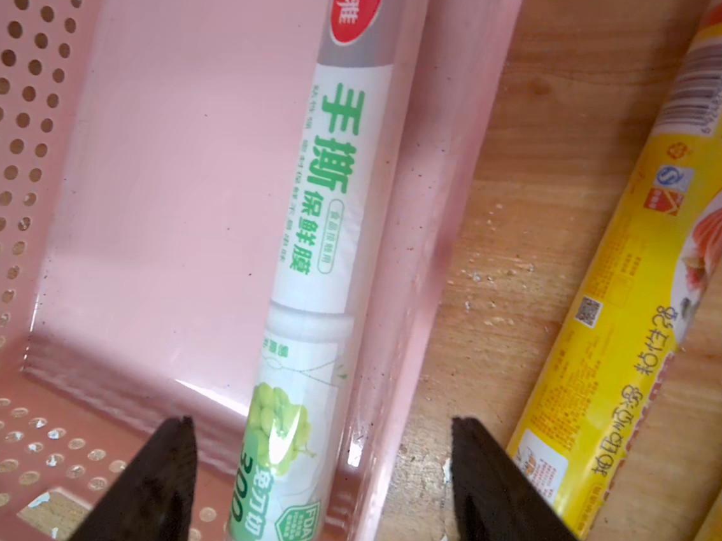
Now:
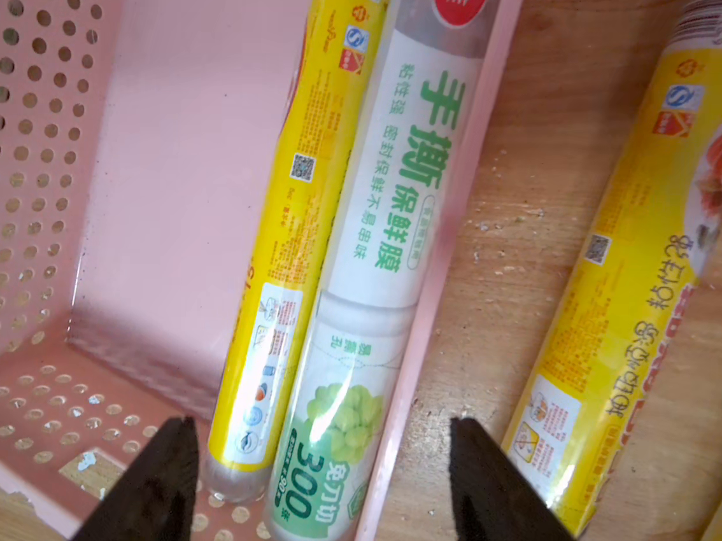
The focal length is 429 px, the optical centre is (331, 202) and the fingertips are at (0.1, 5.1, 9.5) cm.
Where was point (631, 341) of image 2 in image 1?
[618, 403]
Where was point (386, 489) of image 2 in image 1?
[374, 531]
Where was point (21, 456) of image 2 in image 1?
out of view
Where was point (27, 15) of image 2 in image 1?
[4, 23]
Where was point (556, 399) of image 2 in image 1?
[545, 455]
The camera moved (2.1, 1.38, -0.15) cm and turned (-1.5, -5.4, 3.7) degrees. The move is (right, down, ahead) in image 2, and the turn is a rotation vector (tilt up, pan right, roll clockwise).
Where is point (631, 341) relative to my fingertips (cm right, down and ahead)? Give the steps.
Match in image 1: (618, 403)
Lens distortion: small
Corrected for the turn = (618, 403) rotated by (1.5, 5.4, -3.7) degrees = (690, 382)
Disparity in x = 690 - 631 = 59 px
Pixels from centre = 690 - 331 = 359 px
Depth = (focal length · move right - pixels from centre · move ahead) / disparity = (429 · 2.1 - 359 · (-0.15)) / 59 = (900.9 - (-53.85)) / 59 = 954.75 / 59 = 16.2 cm
Right of the camera ≈ 11.4 cm
Down from the camera ≈ 4.9 cm
Offset = (right, down, depth) - fingertips = (11.4, 4.9, 16.2) - (0.1, 5.1, 9.5) = (11.3, -0.2, 6.7) cm
Is that point where the fingertips would close? no
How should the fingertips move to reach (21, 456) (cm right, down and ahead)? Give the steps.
Match in image 1: out of view, so can't triangulate
Estimated depth ≈ 22.5 cm
Right of the camera ≈ -16.3 cm
Down from the camera ≈ 12.5 cm
Offset = (right, down, depth) - fingertips = (-16.3, 12.5, 22.5) - (0.1, 5.1, 9.5) = (-16.4, 7.4, 13.0) cm
Is that point where the fingertips would close? no
